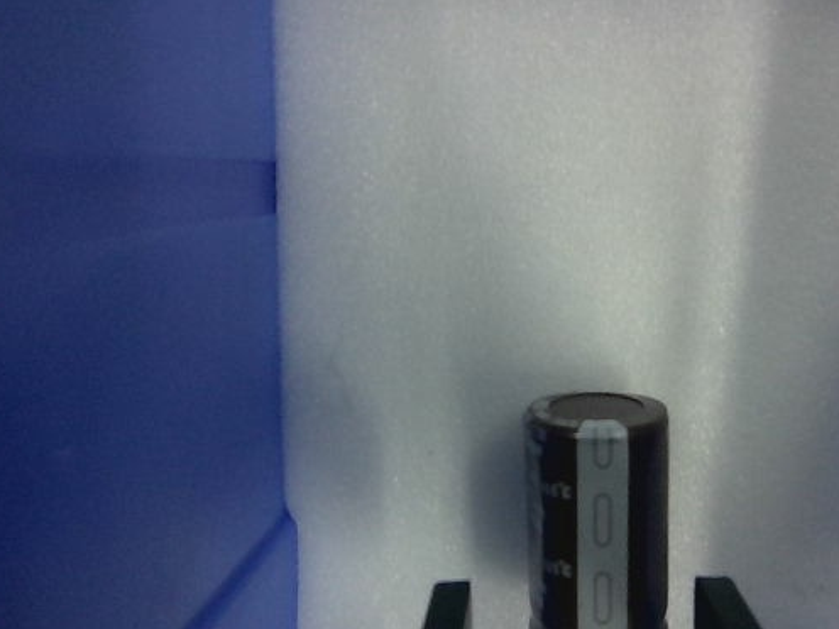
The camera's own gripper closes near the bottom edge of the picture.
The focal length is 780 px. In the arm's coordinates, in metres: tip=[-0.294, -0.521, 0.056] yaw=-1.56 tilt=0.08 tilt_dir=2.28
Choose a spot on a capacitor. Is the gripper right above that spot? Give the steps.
Capacitor: at (596, 445)
Where the gripper would land: (582, 616)
Error right in the image ≈ 0.003 m
Error up in the image ≈ 0.037 m
Image right, in the arm's axes = (cos(yaw), sin(yaw)) = (cos(-1.56), sin(-1.56)) = (0.011, -1.000)
Image up, in the arm's axes = (-sin(yaw), cos(yaw)) = (1.000, 0.011)
Move = error right × image right + error up × image up = 0.003 × (0.011, -1.000) + 0.037 × (1.000, 0.011) = (0.037, -0.003) m
Target = tip + move = (-0.294, -0.521) + (0.037, -0.003) = (-0.257, -0.524) m
Length of the move = √(0.037² + (-0.003)²) = 0.037 m
Lined up (within 0.02 m)? 0.037 ≥ 0.02, so no
